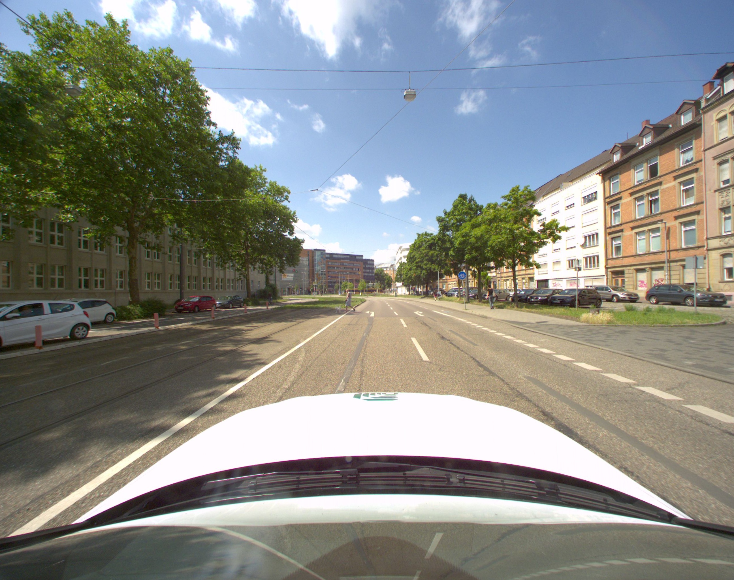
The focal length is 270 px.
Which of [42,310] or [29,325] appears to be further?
[42,310]

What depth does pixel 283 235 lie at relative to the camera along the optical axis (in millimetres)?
35886

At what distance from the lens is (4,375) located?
5478mm

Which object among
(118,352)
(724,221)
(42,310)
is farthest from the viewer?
(724,221)

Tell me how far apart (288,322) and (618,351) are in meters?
12.7

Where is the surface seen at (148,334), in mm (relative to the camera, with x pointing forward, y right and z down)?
(10865, -8832, 1790)

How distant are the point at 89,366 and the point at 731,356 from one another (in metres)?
14.6

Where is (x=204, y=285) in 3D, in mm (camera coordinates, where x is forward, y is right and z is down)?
(41522, -25428, -512)

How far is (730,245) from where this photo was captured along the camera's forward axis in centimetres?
2055

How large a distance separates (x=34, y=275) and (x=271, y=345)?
26488 mm

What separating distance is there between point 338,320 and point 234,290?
4142cm

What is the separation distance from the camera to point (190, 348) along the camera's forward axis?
7935mm

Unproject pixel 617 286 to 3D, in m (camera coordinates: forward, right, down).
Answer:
(27.19, 24.30, -0.16)

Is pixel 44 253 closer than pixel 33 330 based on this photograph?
No

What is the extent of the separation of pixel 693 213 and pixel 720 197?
1.93 m

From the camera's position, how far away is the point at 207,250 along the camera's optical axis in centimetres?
3753

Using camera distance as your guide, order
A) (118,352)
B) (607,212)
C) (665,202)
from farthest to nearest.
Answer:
1. (607,212)
2. (665,202)
3. (118,352)

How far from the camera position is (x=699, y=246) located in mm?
22680

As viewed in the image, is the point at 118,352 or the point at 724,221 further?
the point at 724,221

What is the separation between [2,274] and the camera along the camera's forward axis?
63.2 ft

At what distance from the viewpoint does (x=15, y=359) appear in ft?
23.0

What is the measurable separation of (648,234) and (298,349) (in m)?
35.6

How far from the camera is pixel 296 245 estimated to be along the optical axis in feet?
117
